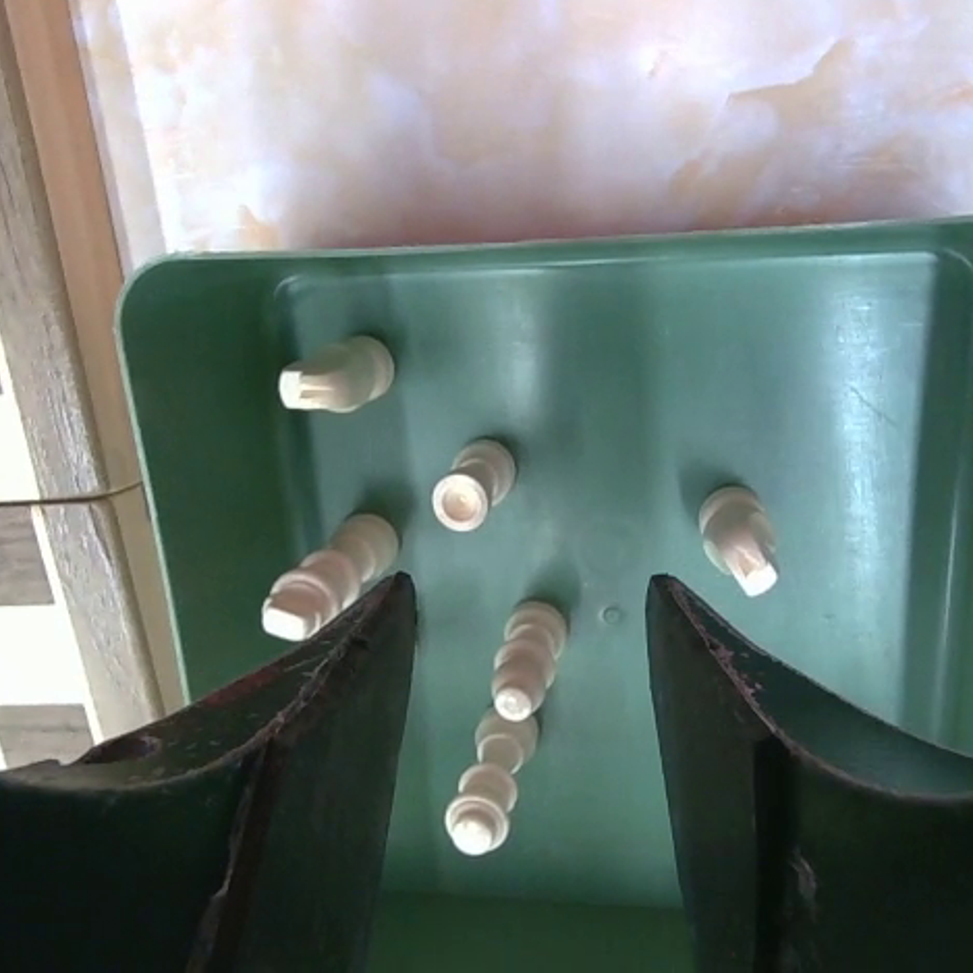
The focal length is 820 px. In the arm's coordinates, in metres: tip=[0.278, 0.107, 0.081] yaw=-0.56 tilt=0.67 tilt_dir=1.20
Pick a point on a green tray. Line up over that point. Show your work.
Green tray: at (905, 380)
Where the gripper would land: (573, 504)
Offset right in the picture ≈ 0.081 m
Offset up in the picture ≈ 0.035 m
Picture right, in the arm's axes = (cos(yaw), sin(yaw)) = (cos(-0.56), sin(-0.56)) = (0.847, -0.531)
Picture up, in the arm's axes = (-sin(yaw), cos(yaw)) = (0.531, 0.847)
Move = offset right × picture right + offset up × picture up = 0.081 × (0.847, -0.531) + 0.035 × (0.531, 0.847) = (0.087, -0.013) m
Target = tip + move = (0.278, 0.107) + (0.087, -0.013) = (0.365, 0.094) m
Length of the move = √(0.087² + (-0.013)²) = 0.088 m
Lined up to begin with (within 0.02 m)? 0.088 ≥ 0.02, so no
